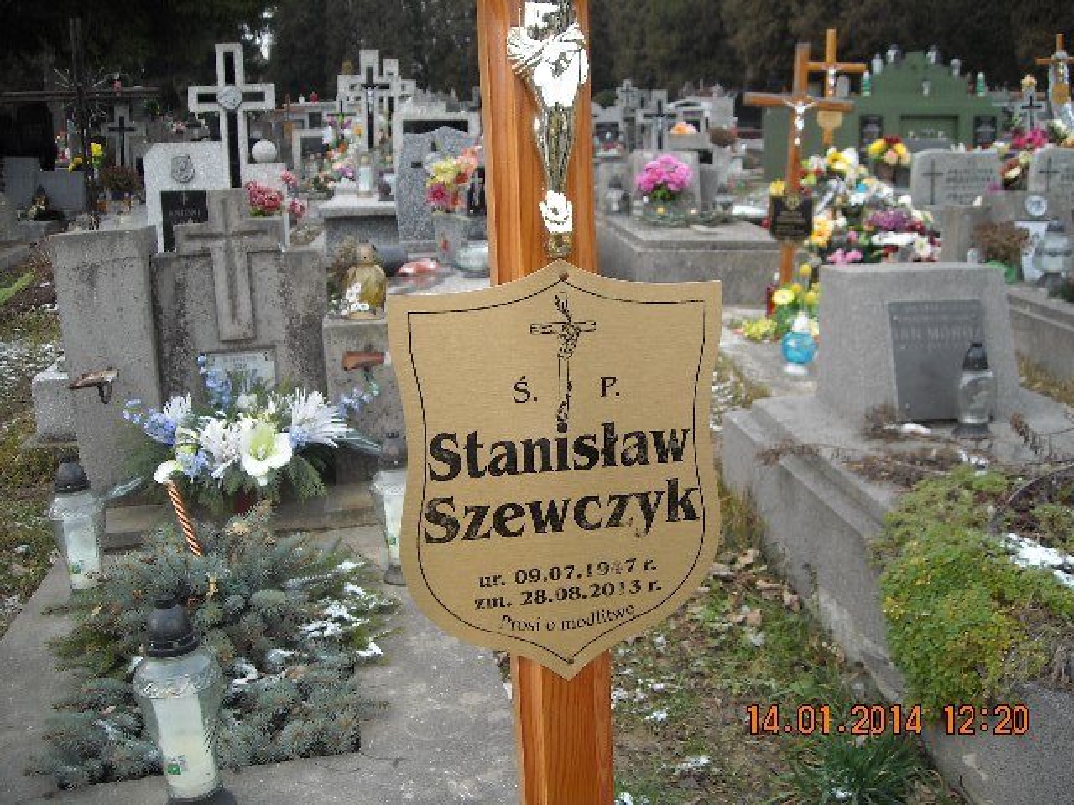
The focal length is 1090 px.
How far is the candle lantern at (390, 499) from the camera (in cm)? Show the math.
Endpoints: (389, 431), (388, 584)
Physical size ≈ 31.5 cm
Size in pixels = √((389 - 388)² + (584 - 431)²) = 153 px
Depth = focal length × physical size / size in pixels = 1090 × 31.5 / 153 = 224.4 cm
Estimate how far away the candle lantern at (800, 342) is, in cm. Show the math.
Endpoints: (799, 310), (799, 374)
Physical size ≈ 28.4 cm
Size in pixels = 374 - 310 = 64 px
Depth = focal length × physical size / size in pixels = 1090 × 28.4 / 64 = 483.7 cm
